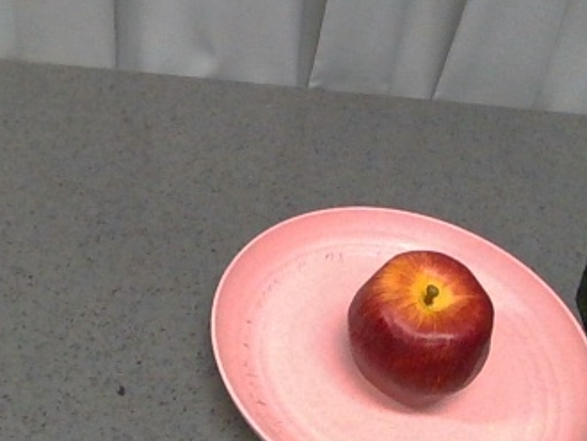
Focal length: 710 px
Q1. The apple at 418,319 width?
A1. 0.083 m

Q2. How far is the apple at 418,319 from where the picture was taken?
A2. 0.377 m

